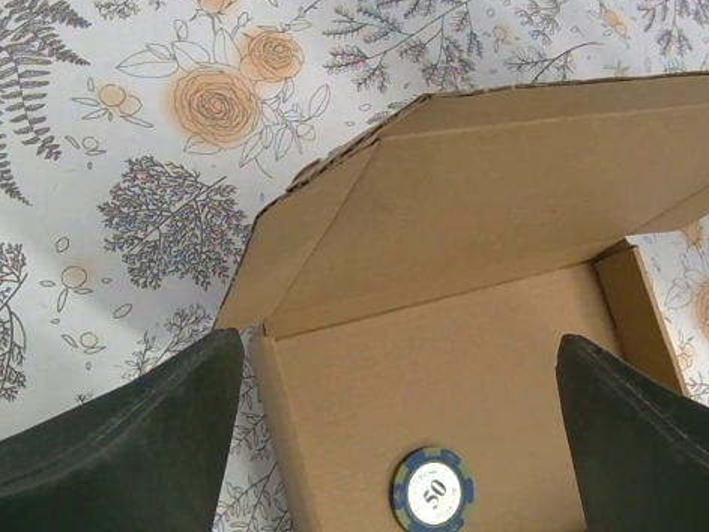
Point to the tray, then give the depth in inches. Write "N/A" for anything that's not in the picture.
494,376, 12 inches
What depth would a depth sensor at the camera report for the surface at 670,459? Round it.
I'd say 3 inches.
Locate the chip and estimate the distance from the camera (inches). Write "N/A" for anything that's not in the picture.
434,492, 11 inches
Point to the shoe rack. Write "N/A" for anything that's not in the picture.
N/A
